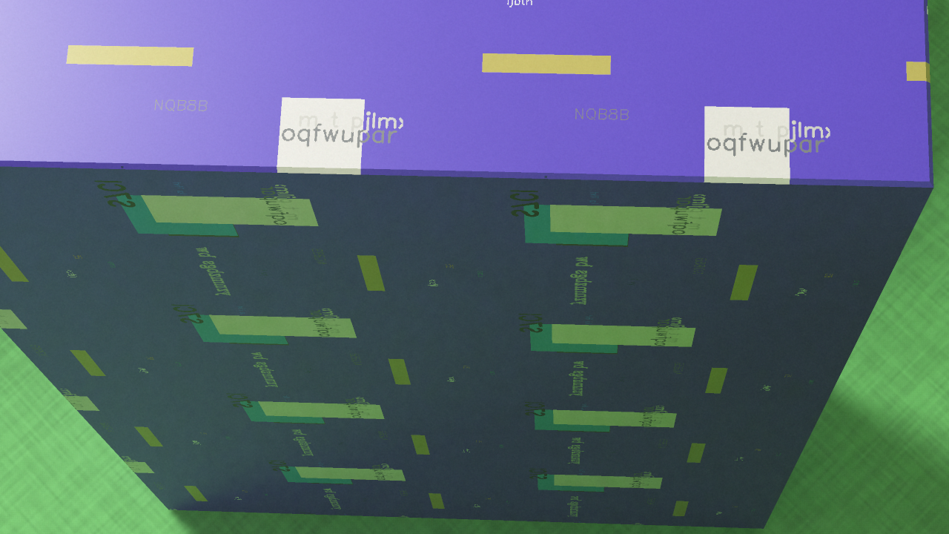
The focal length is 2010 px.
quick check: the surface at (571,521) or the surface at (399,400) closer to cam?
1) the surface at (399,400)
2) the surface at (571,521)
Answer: 1
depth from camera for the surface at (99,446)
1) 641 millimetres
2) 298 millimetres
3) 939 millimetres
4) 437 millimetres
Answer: 1
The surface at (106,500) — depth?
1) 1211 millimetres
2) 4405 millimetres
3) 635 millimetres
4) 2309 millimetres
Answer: 3
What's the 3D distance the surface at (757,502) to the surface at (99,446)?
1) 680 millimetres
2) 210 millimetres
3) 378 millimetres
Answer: 2
